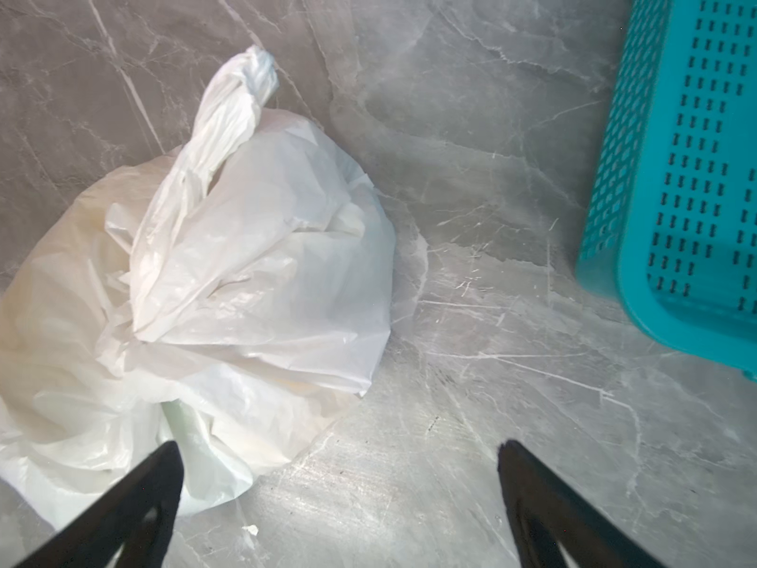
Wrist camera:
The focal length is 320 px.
<question>Pushing the teal basket at pixel (692, 247) from its right side in the image, would it travel toward the edge or the middle of the photo? Format: JSON</question>
<answer>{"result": "the middle"}</answer>
<question>Which way should the camera pan to bring the plastic bag at pixel (190, 316) to the middle of the frame: left or right? Format: JSON</question>
<answer>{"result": "left"}</answer>
